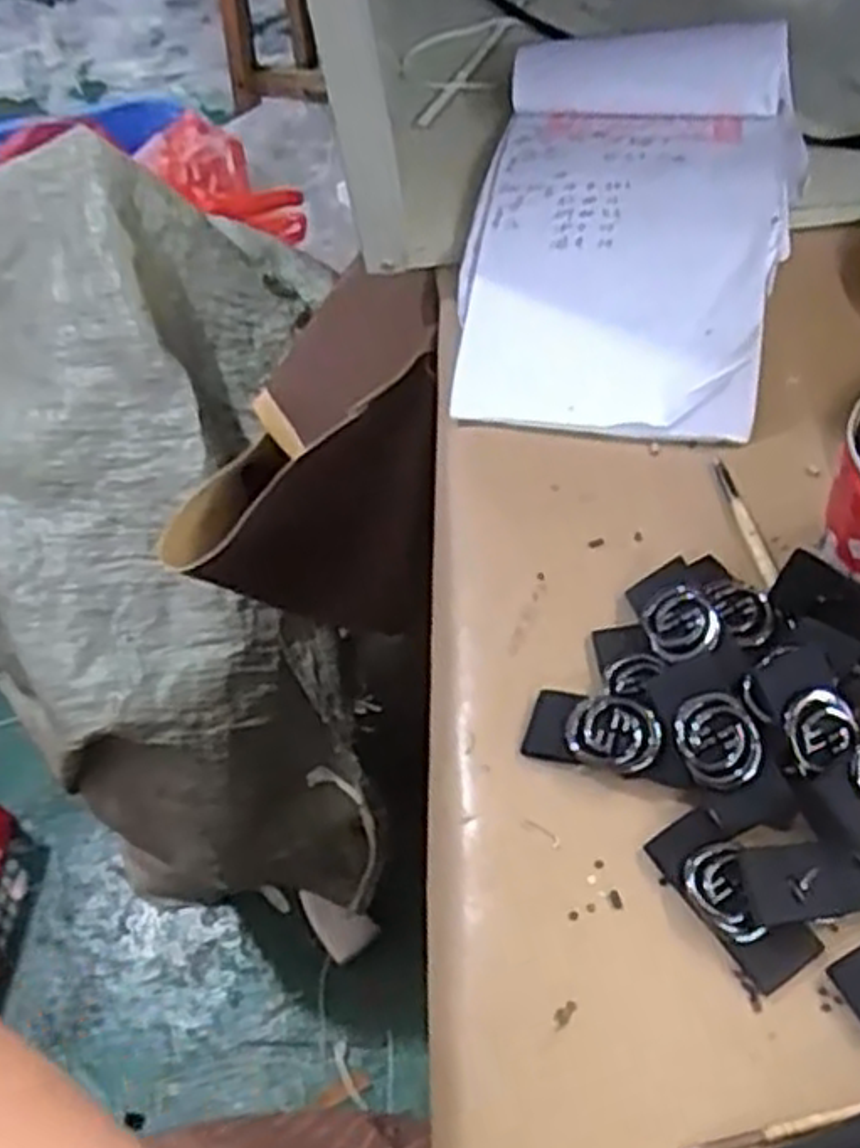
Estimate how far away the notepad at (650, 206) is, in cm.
49.4
